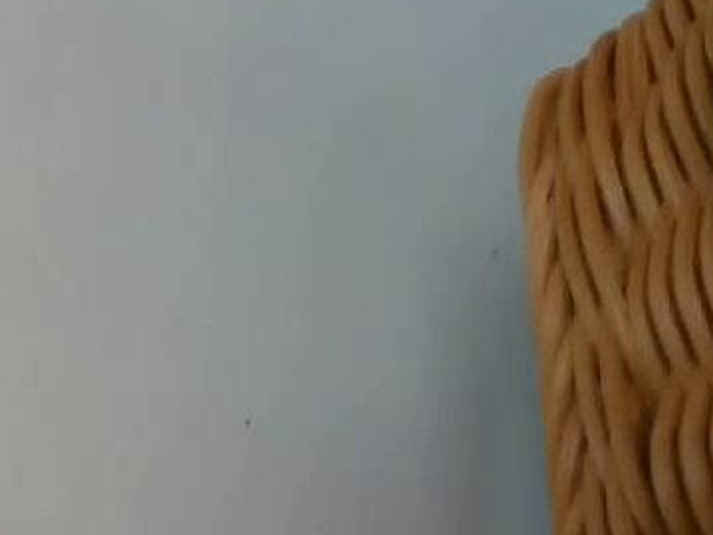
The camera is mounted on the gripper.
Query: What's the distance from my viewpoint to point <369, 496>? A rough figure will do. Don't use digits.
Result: twenty-seven centimetres
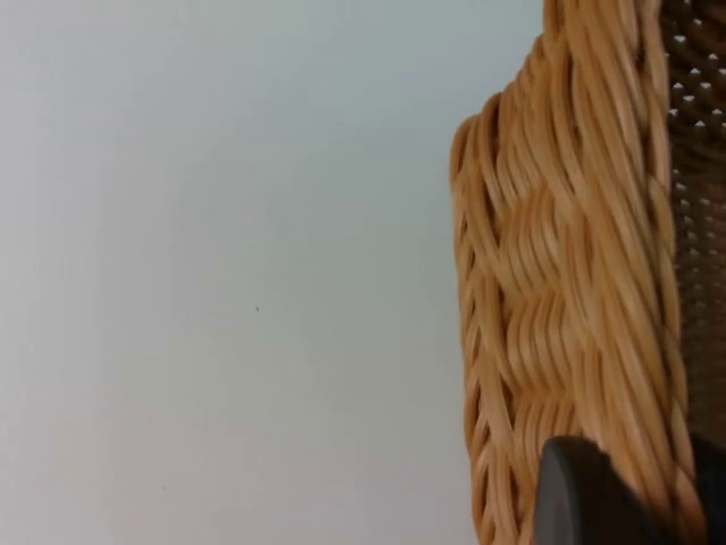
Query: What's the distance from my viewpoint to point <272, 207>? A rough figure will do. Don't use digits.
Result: twenty-eight centimetres
